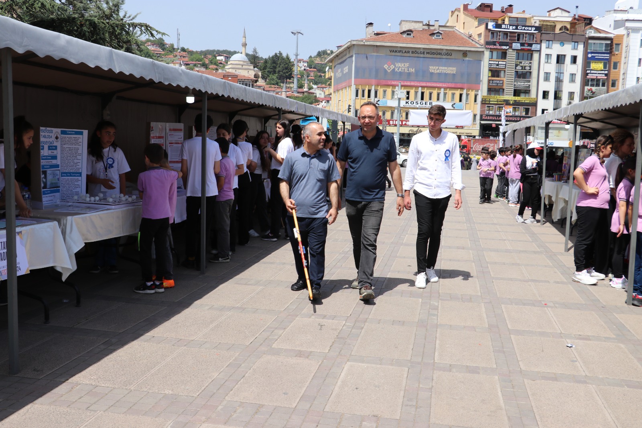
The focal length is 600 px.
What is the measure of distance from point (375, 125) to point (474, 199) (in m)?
14.5

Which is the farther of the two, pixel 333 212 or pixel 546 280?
pixel 546 280

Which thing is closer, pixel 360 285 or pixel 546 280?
pixel 360 285

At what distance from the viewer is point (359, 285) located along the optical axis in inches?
248

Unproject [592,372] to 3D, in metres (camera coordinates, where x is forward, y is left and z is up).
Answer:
(4.47, -2.03, -1.19)

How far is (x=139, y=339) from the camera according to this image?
498 cm

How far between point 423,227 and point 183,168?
9.87ft

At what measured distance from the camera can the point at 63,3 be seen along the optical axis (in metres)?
26.1

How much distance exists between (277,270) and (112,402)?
4.00 m

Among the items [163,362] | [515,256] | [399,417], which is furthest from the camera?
[515,256]

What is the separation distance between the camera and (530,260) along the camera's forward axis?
890 centimetres

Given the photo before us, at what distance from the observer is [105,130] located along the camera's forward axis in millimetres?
7176

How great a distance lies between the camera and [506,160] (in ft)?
64.8

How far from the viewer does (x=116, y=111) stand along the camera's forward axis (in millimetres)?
9156

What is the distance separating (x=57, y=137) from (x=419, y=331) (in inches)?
173

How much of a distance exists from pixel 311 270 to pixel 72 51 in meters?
3.08

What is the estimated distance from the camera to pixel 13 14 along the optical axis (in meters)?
22.2

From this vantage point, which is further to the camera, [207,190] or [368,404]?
[207,190]

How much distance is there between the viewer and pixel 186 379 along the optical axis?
4184mm

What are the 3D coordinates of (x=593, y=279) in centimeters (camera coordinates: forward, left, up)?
(737, -336, -80)

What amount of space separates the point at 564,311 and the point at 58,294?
17.2ft

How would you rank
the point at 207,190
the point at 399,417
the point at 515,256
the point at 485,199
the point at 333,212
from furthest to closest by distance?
the point at 485,199, the point at 515,256, the point at 207,190, the point at 333,212, the point at 399,417

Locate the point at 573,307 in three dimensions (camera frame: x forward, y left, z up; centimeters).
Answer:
(630, -266, -98)
